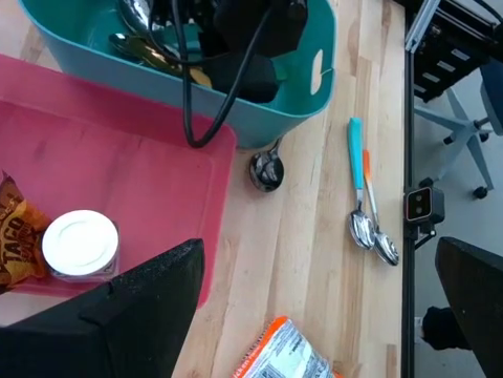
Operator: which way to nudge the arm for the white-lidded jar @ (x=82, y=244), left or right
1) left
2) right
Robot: 1) left
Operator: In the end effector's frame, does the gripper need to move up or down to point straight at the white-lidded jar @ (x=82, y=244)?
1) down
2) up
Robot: 1) down
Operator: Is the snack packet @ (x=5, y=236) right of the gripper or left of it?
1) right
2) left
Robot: 2) left
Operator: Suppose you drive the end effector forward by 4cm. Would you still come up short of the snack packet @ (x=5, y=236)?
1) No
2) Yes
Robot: 2) Yes
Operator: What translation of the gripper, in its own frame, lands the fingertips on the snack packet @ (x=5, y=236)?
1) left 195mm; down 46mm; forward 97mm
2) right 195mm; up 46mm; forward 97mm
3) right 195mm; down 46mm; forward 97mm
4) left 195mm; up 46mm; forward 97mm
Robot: 1) left 195mm; down 46mm; forward 97mm
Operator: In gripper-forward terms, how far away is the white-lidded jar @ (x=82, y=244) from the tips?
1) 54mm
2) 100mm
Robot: 2) 100mm
